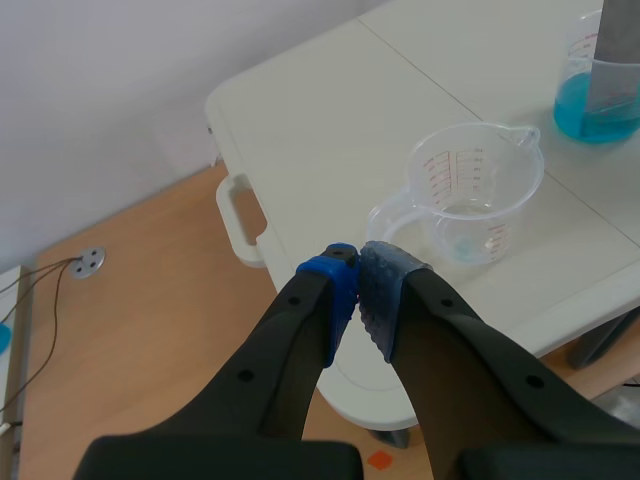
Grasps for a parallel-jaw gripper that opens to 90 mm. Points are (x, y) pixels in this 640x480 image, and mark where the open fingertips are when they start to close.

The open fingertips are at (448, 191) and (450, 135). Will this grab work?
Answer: Yes

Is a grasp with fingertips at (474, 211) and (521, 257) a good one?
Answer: Yes

